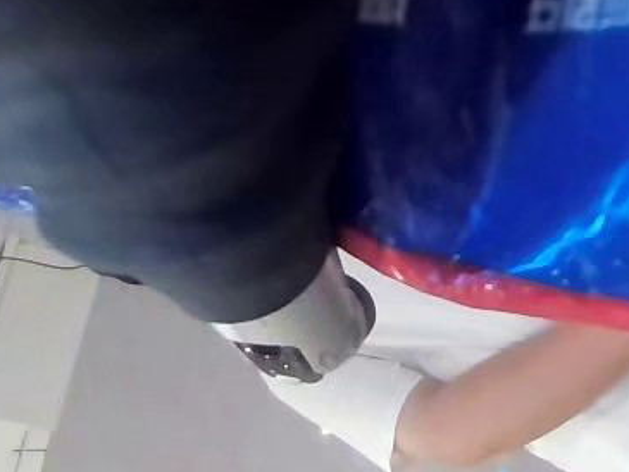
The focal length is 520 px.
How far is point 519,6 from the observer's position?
0.069 meters

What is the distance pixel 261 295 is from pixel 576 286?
1.87 inches

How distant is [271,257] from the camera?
7.7cm

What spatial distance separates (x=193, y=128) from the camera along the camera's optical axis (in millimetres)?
59

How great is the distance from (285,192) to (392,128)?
0.019 meters

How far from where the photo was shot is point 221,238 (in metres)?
0.070

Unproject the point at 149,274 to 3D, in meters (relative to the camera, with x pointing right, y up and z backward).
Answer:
(-0.023, -0.005, -0.072)

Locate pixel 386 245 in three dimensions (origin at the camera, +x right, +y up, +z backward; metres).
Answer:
(0.012, -0.002, -0.087)

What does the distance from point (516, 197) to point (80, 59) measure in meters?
0.059

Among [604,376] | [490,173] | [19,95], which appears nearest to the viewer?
[19,95]

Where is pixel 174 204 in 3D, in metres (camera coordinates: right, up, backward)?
(-0.017, 0.004, -0.064)

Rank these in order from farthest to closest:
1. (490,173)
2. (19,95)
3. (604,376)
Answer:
1. (604,376)
2. (490,173)
3. (19,95)

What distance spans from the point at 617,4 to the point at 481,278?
0.131 ft

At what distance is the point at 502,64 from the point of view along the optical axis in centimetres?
7.1

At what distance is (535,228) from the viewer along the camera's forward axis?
78mm

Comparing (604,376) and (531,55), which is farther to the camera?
(604,376)

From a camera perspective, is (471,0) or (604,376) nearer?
(471,0)

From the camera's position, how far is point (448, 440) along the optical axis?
0.504 meters

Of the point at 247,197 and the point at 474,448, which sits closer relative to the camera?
the point at 247,197

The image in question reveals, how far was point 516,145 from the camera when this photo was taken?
0.247 feet

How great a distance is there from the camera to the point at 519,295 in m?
0.081
